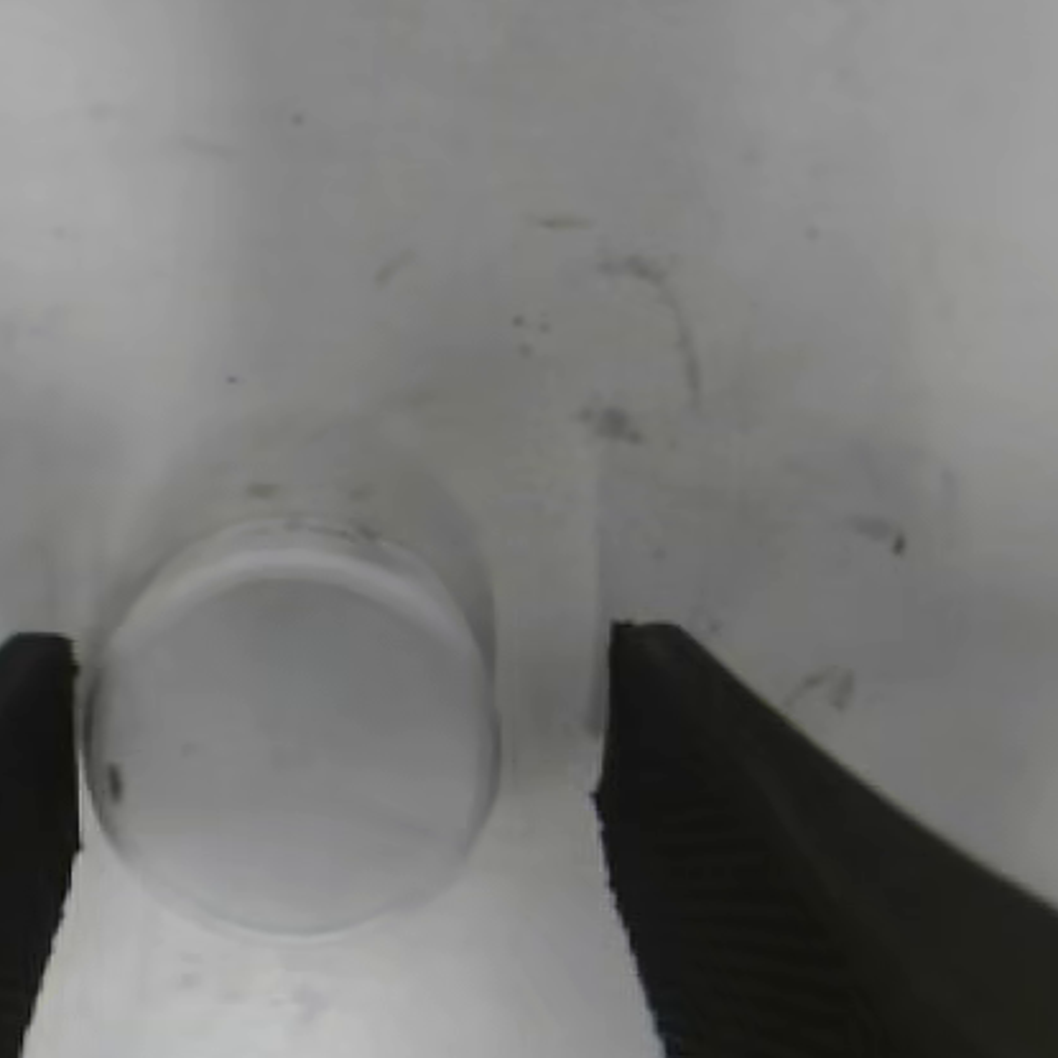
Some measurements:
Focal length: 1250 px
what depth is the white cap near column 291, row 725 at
Depth: 11.2 centimeters.
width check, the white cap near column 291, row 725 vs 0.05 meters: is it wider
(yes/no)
no
